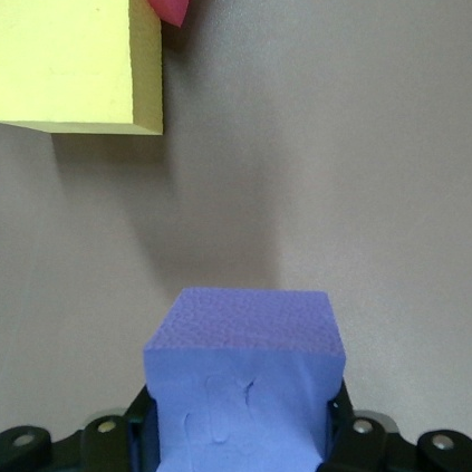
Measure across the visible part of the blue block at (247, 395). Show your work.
Actual span: about 5.5 cm
Opposite edges: (152, 395), (334, 395)
Span in pixels = 334 - 152 = 182 px
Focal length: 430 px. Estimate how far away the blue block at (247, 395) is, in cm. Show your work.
Distance = focal length * actual span / span in pixels = 430 * 5.5 / 182 = 13.0 cm
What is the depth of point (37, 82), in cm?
17.6
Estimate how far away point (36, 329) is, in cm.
25.4
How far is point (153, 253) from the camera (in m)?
0.250
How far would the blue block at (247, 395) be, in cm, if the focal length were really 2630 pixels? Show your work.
Distance = focal length * actual span / span in pixels = 2630 * 5.5 / 182 = 79.5 cm
